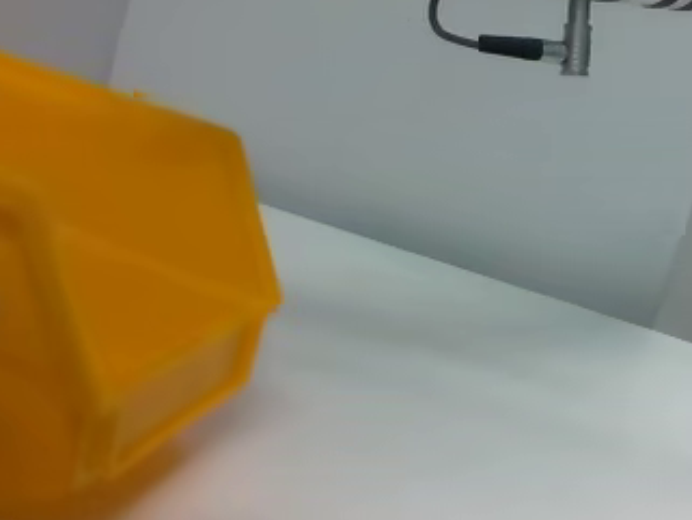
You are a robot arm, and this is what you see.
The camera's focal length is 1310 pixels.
Report the point-to-point distance between the bin seen at (46, 247) and point (686, 279).
Looks like 92.2 inches.
Farther one, the bin seen at (46, 247) or point (688, 477)?
Point (688, 477), it's more distant.
If you stretched a string from point (499, 305) straight to point (468, 307), how long would it be?
1.0 inches or so.
Point (169, 473) — depth?
About 20.0 inches from the camera.
Quick one: point (380, 350) or point (499, 305), which is farther out from the camera?
My answer is point (499, 305).
Depth of point (406, 283) from the viewer?
It's 31.1 inches away.
Need to know if point (686, 279) is further from the camera than point (468, 307).
yep
Next, the distance between point (688, 477) and point (169, 473).
roughly 10.0 inches
